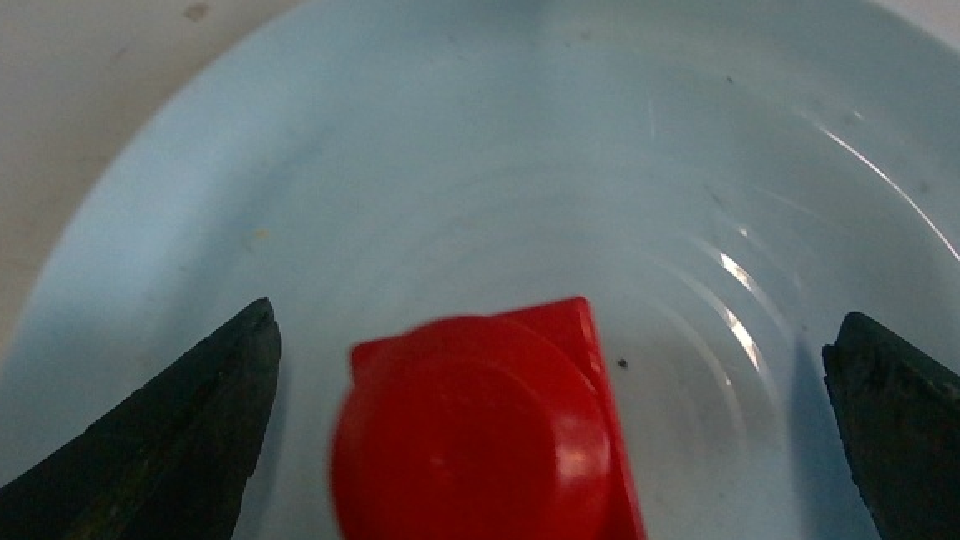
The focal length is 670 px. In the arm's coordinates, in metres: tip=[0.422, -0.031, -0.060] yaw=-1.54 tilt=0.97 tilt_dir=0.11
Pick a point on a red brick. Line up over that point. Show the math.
Red brick: at (482, 434)
Where the gripper would land: (554, 324)
Offset right in the picture ~ -0.007 m
Offset up in the picture ~ -0.018 m
Picture right, in the arm's axes = (cos(yaw), sin(yaw)) = (cos(-1.54), sin(-1.54)) = (0.031, -1.000)
Picture up, in the arm's axes = (-sin(yaw), cos(yaw)) = (1.000, 0.031)
Move = offset right * picture right + offset up * picture up = -0.007 * (0.031, -1.000) + (-0.018) * (1.000, 0.031) = (-0.018, 0.006) m
Target = tip + move = (0.422, -0.031) + (-0.018, 0.006) = (0.404, -0.025) m
Distance to move = sqrt((-0.018)**2 + 0.006**2) = 0.019 m
Lined up before moving (within 0.02 m)? 0.019 < 0.02, so yes
